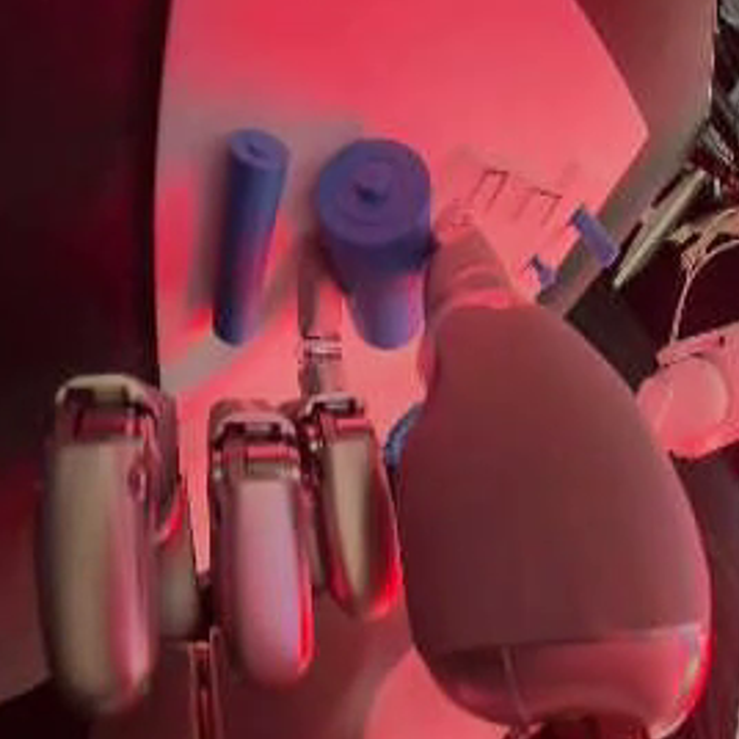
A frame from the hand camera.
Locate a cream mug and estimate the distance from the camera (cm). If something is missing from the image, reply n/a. n/a
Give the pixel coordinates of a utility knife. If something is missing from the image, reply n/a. n/a
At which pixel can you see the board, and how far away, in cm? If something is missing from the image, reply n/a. (384,9), 8 cm
